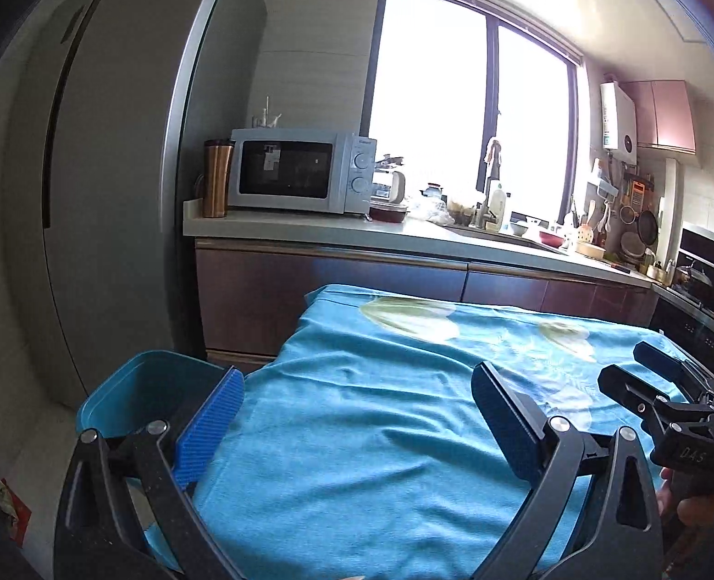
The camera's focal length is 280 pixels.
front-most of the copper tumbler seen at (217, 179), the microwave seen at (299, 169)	copper tumbler
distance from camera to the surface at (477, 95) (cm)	114.4
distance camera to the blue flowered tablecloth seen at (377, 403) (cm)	24.7
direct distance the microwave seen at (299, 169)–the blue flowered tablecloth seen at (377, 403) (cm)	70.7
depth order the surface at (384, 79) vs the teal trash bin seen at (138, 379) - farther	surface at (384, 79)
